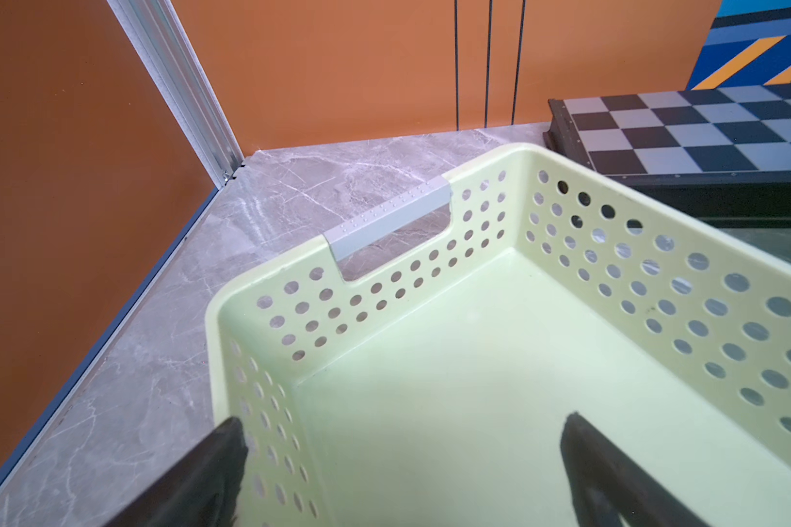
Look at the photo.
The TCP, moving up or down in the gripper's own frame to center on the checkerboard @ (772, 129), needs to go 1.9 inches up.
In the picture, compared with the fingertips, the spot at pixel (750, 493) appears lower.
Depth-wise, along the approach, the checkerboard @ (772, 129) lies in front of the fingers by 8.6 inches.
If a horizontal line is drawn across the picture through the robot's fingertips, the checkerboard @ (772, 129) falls above it.
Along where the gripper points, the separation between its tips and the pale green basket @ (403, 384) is 3.1 inches.
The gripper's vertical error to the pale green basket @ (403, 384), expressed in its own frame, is 2.7 inches down.
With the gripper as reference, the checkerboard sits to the right.
